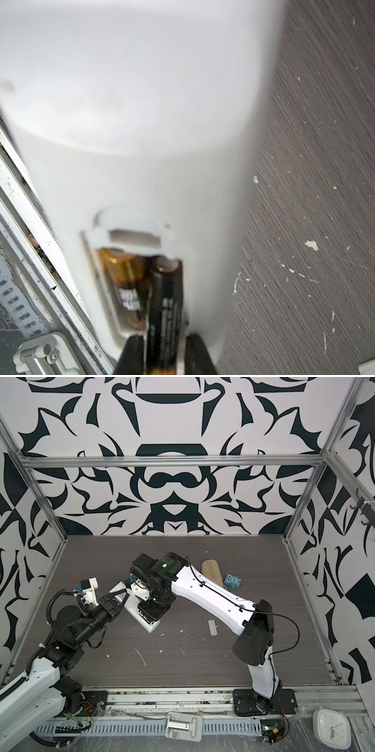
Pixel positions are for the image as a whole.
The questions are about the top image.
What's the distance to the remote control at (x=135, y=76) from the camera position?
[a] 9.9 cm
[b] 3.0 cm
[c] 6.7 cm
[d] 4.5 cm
d
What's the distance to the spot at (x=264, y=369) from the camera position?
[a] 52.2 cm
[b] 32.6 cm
b
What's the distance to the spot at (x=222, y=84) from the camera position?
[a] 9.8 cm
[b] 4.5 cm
b
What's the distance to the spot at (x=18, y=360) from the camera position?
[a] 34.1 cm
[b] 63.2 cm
a
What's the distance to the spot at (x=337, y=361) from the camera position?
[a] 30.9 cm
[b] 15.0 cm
a
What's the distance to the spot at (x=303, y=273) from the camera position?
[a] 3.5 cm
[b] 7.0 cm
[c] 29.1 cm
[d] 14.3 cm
c
